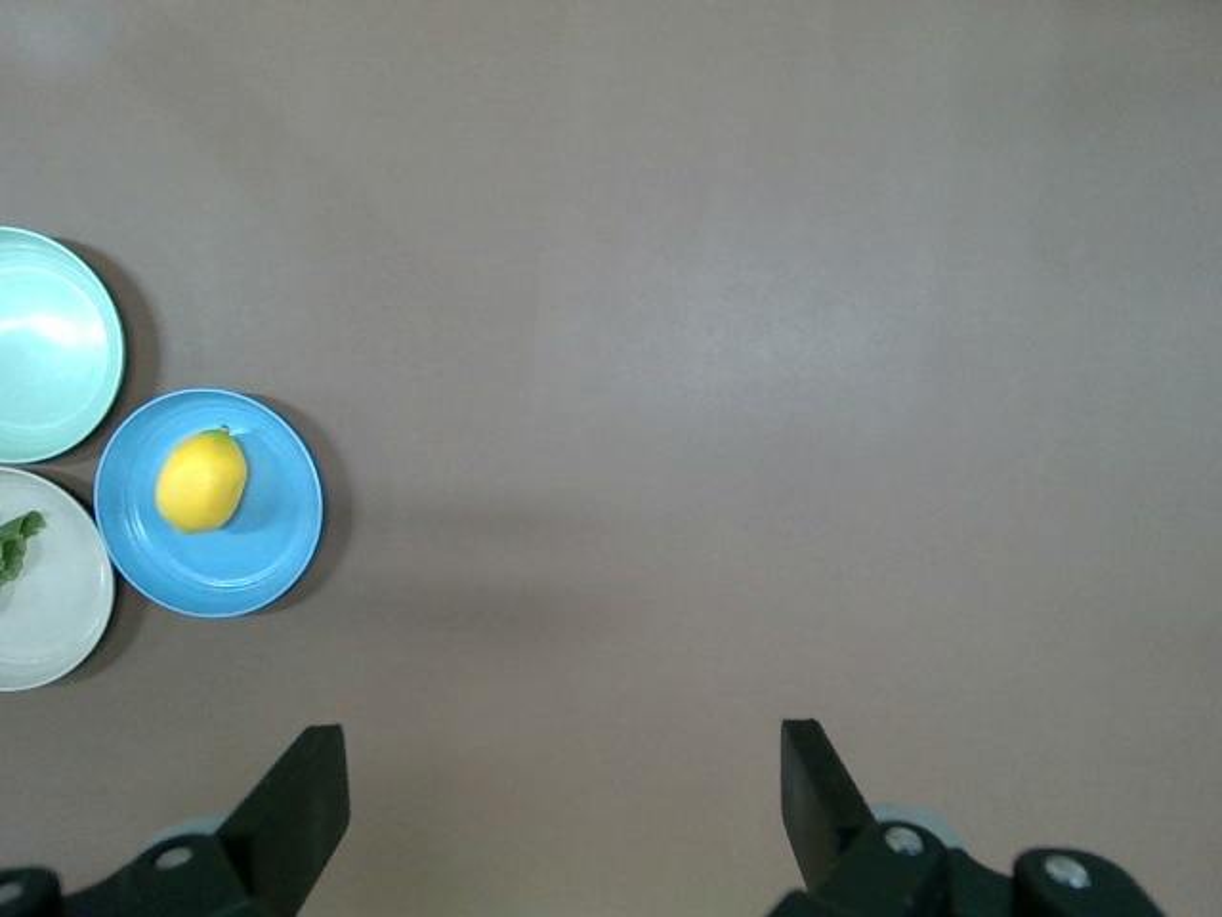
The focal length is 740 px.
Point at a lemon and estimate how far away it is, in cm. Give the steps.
Pixel: (201, 482)
Edge pixels: (174, 525), (232, 437)
Span in the image = √((232 − 174)² + (525 − 437)²) = 105 px
Real span ≈ 8.4 cm
Depth = focal length × real span ÷ span in the image = 740 × 8.4 ÷ 105 = 59.2 cm
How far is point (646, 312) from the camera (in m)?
0.63
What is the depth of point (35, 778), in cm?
68.0
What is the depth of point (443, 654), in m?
0.66
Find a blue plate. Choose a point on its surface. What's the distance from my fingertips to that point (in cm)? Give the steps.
Where the fingertips would meet: pixel (566, 730), depth ≈ 16.4 cm
Blue plate: pixel (231, 572), depth ≈ 65.1 cm
Ahead = object depth − fingertip depth = 65.1 − 16.4 = 48.7 cm
Right of the fingertips ≈ -32.9 cm
Down from the fingertips ≈ 3.8 cm
Total distance = √(ahead² + right² + down²) = √(48.7² + (-32.9)² + 3.8²) = 58.9 cm
